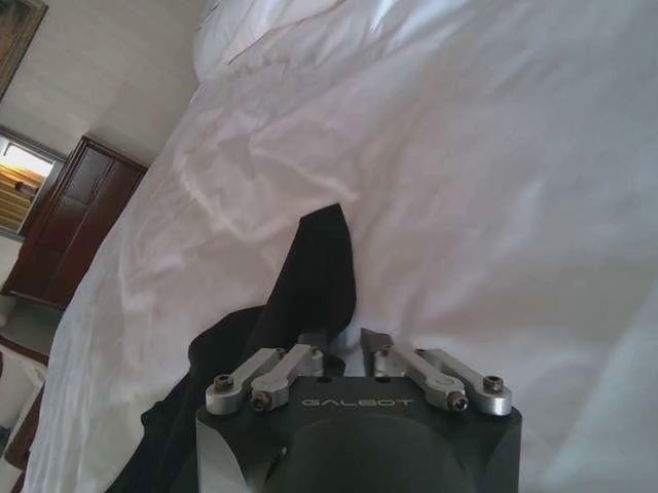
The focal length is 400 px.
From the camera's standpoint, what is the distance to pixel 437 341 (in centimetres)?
21.7

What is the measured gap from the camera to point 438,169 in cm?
26.2

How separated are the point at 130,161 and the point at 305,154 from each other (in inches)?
104.77

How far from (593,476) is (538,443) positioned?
0.021 metres

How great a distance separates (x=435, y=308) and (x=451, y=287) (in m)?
0.015

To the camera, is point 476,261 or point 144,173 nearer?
point 476,261

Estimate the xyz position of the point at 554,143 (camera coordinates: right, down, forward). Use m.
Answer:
(0.116, -0.054, 0.201)

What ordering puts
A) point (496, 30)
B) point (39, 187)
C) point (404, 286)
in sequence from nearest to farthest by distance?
point (404, 286) → point (496, 30) → point (39, 187)

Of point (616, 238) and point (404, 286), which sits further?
point (404, 286)

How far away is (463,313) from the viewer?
8.26 inches

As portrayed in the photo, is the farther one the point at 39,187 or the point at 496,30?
the point at 39,187

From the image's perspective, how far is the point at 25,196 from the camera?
2.853m

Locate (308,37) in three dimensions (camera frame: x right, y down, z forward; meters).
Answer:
(-0.024, -0.332, 0.626)

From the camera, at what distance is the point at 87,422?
62.5cm

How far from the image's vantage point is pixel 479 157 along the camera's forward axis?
0.776 ft

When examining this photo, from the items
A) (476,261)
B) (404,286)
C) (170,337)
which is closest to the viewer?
(476,261)

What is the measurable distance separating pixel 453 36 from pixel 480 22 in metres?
0.026

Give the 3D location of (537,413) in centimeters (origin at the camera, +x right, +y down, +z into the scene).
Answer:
(8.9, 6.9, 16.7)

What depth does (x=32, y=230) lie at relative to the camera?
2.596 m

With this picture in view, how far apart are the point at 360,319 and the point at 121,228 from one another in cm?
109.7

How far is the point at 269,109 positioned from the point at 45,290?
283.9 cm

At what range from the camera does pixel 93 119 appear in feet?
9.586

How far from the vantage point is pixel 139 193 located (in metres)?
1.219
